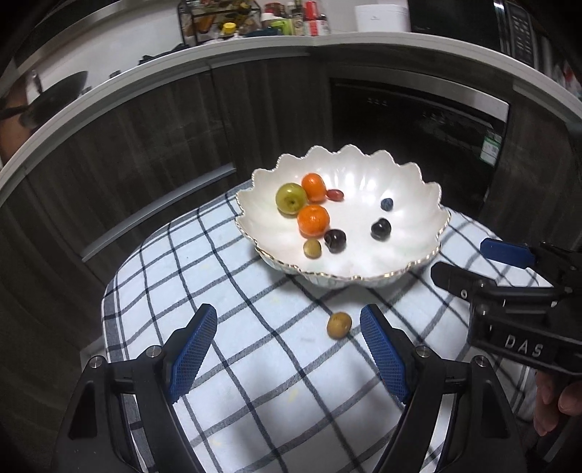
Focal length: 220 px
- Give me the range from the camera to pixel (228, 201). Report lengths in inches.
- Close to 15.7 inches.
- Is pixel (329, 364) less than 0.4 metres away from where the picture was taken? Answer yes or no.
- yes
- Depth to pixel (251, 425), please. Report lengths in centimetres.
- Roughly 15.6 centimetres from the viewpoint.
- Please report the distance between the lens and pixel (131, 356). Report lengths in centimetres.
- 20.4 centimetres, roughly.
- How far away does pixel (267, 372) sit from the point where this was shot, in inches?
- Around 7.6 inches.
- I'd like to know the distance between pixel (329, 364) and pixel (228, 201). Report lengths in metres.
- 0.322 metres or so.
